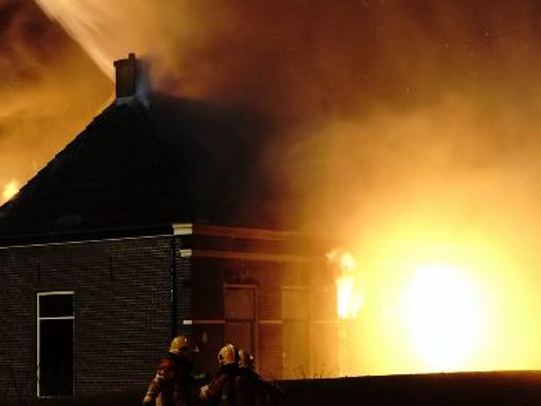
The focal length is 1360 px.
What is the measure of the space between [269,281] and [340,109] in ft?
17.7

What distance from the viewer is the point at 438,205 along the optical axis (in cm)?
3118

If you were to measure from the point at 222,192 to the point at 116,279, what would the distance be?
2896 mm

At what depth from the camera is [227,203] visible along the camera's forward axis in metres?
26.4

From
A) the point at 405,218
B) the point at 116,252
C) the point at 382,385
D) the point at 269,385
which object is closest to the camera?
the point at 269,385

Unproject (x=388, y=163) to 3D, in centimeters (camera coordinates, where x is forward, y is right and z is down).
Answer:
(3016, 262, -87)

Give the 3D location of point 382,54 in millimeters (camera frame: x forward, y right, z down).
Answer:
(31920, 2645, -3488)

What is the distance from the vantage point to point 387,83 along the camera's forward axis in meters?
31.3

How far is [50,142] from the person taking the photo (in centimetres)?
3519

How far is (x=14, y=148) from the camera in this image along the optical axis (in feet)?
116

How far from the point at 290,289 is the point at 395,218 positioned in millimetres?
3788

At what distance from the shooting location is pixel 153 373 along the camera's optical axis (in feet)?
80.9

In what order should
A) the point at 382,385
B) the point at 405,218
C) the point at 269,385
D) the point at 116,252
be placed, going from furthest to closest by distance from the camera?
the point at 405,218
the point at 116,252
the point at 382,385
the point at 269,385

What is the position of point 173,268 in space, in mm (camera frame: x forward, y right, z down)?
(24854, -1784, 1202)

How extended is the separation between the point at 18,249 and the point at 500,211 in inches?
468

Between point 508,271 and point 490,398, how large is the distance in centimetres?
1265

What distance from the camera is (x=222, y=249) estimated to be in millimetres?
25605

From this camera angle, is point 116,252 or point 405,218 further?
point 405,218

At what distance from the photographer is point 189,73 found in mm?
29624

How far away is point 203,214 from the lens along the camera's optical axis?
25305mm

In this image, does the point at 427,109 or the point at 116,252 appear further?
the point at 427,109

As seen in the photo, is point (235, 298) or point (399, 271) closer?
point (235, 298)

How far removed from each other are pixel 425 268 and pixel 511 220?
98.7 inches
